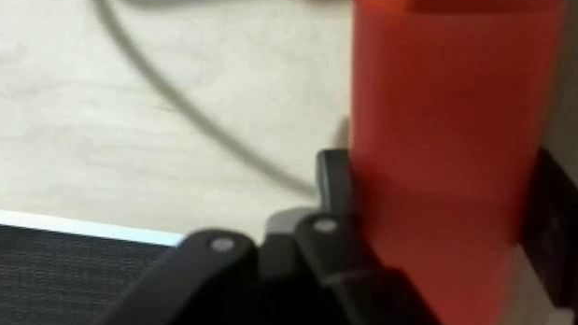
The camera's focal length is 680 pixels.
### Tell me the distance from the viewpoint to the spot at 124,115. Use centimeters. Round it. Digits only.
25

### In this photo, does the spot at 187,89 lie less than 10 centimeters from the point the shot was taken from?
No

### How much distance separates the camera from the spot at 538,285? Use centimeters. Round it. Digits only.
19

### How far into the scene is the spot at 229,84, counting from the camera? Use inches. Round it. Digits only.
10

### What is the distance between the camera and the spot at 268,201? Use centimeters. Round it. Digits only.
27

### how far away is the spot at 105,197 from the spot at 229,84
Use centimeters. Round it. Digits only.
7

